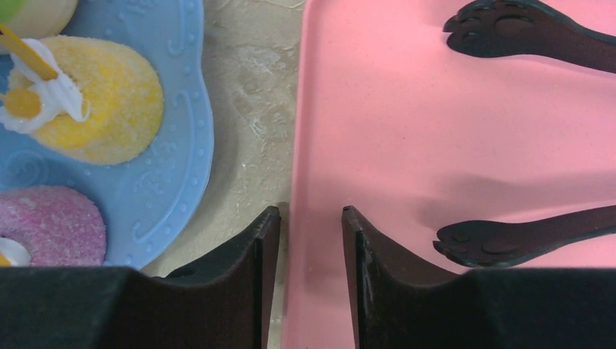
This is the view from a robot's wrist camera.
Query: What's the z-distance of the spot at pixel x=139, y=209 from the camera in inches?
Result: 5.6 inches
Query: Is the spot at pixel x=175, y=160 in excess of 8 inches from the lens? (yes/no)
Result: No
Query: Depth of the pink tray at x=407, y=145 from the viewer in inches?
Result: 5.9 inches
Query: Depth to the spot at pixel x=572, y=162, please. Use inches.
Result: 5.9 inches
Query: From this vantage point, how far off is the spot at pixel x=75, y=215 in inches?
Result: 5.2 inches
Query: Distance from the pink tray at x=407, y=145 to the spot at pixel x=139, y=209 in inches?
Result: 5.0 inches
Query: what is distance of the spot at pixel x=479, y=130 to the camera
Use inches.
Result: 5.9 inches
Query: Please tell me the depth of the spot at pixel x=306, y=191 as seen from the camera. Use inches.
Result: 6.0 inches
